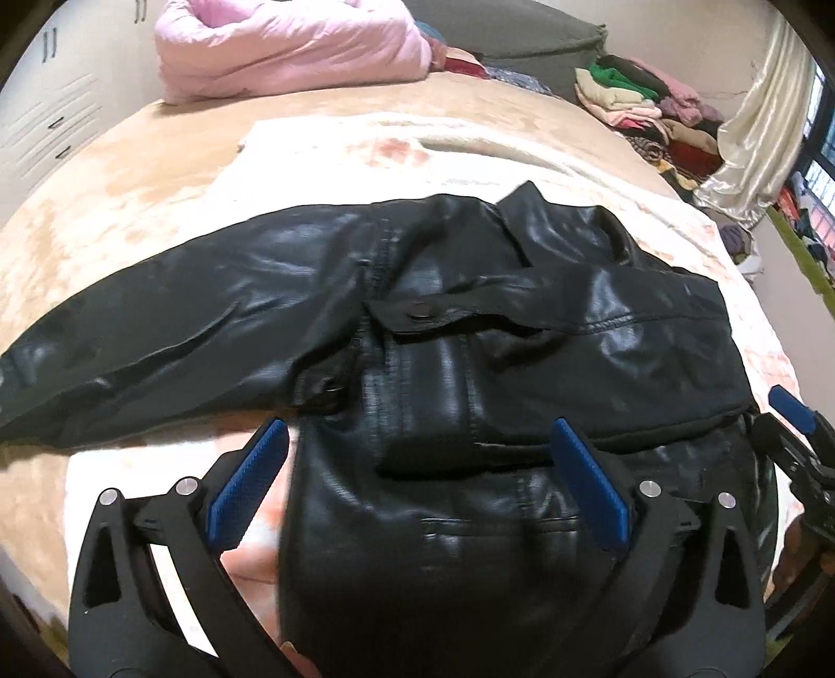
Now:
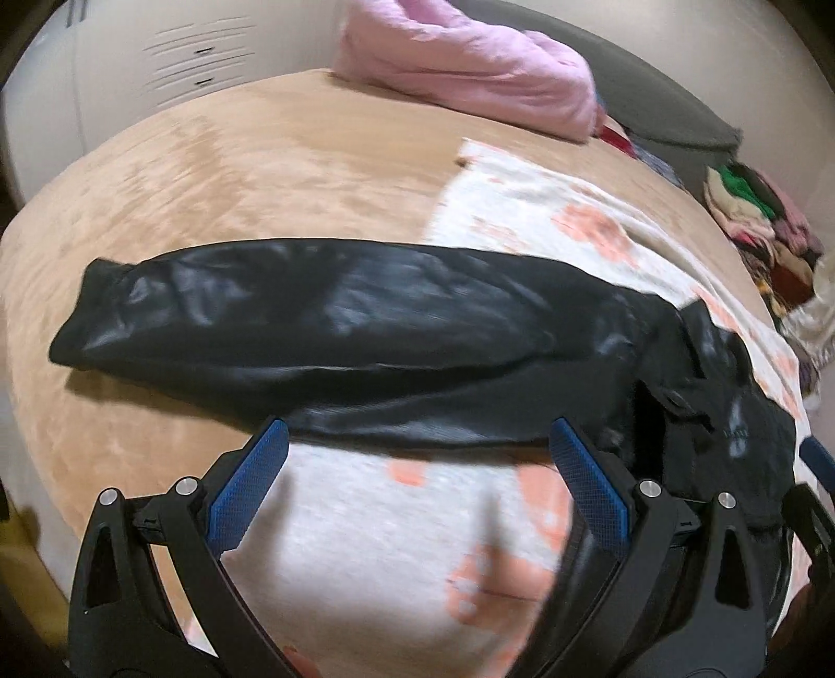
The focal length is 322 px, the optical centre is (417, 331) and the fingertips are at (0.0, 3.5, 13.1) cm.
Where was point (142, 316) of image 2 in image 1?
[6, 395]
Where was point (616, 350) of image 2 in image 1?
[345, 275]
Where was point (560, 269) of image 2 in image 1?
[288, 214]
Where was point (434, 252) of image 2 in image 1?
[172, 254]
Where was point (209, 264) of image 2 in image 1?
[34, 338]
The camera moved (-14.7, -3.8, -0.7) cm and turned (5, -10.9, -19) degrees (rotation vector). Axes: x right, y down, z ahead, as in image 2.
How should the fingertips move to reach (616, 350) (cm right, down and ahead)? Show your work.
In image 1: (345, 275)
Lens distortion: too large to triangulate
Depth ~ 21.0 cm
Right of the camera ~ 15.1 cm
Down from the camera ~ 1.4 cm
From the fingertips = (right, down, depth) - fingertips = (15.1, 1.4, 21.0) - (0.0, 3.5, 13.1) = (15.1, -2.1, 7.9) cm
Is that point where the fingertips would close? no
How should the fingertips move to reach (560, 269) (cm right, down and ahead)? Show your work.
In image 1: (288, 214)
Lens distortion: too large to triangulate
Depth ~ 25.7 cm
Right of the camera ~ 12.5 cm
Down from the camera ~ -5.4 cm
From the fingertips = (right, down, depth) - fingertips = (12.5, -5.4, 25.7) - (0.0, 3.5, 13.1) = (12.5, -8.9, 12.6) cm
Is that point where the fingertips would close? no
